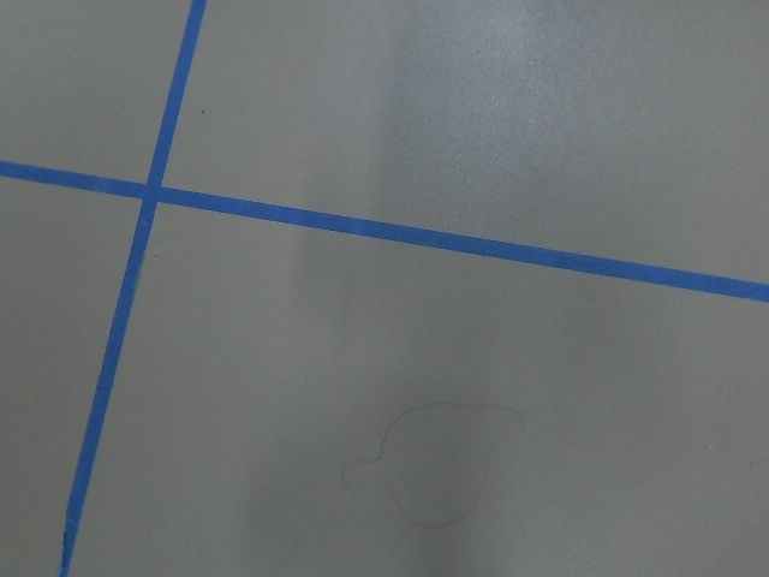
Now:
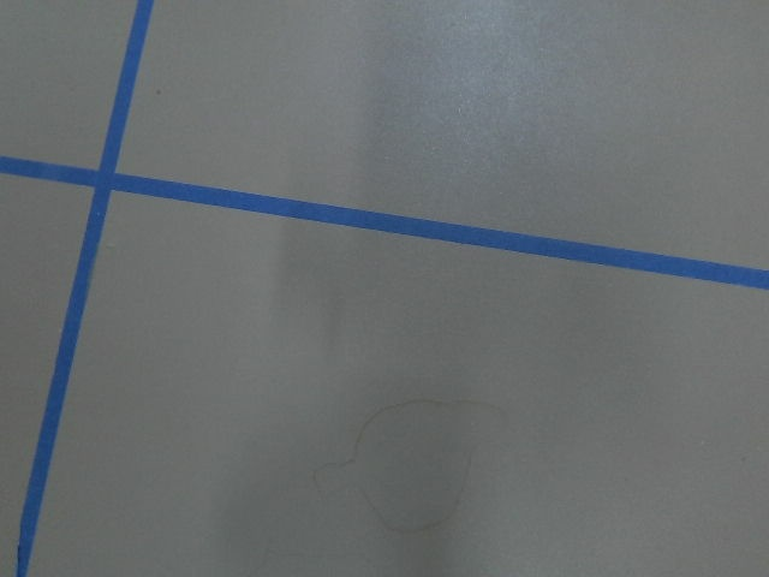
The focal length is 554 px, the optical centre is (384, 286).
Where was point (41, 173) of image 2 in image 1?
[93, 186]
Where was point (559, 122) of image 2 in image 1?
[576, 143]
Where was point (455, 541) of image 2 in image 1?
[475, 537]
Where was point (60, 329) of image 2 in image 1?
[108, 331]
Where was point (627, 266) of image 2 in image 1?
[641, 279]
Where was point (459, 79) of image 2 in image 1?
[483, 103]
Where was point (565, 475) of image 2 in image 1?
[580, 476]
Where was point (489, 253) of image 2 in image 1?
[509, 265]
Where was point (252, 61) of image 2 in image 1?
[290, 85]
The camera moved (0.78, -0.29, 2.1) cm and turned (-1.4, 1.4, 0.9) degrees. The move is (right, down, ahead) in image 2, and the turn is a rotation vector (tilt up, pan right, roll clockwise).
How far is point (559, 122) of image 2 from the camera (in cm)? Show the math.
Match in image 1: (576, 143)
Lens distortion: small
Without the rotation = (576, 143) rotated by (1.4, -1.4, -0.9) degrees = (560, 127)
Disparity in y = 127 − 122 = 5 px, too small to triangulate
Estimated depth ≈ 31.3 cm
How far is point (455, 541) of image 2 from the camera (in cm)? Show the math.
Match in image 1: (475, 537)
Lens distortion: small
Without the rotation = (475, 537) rotated by (1.4, -1.4, -0.9) degrees = (464, 519)
Disparity in y = 519 − 541 = -22 px
Pixels from centre = 519 − 286 = 233 px
Depth = (focal length × move down − pixels from centre × move ahead) / disparity = (554 × (-0.29) − 233 × 2.1) / (-22) = (-160.66 − 489.3) / (-22) = -649.96 / (-22) = 29.5 cm
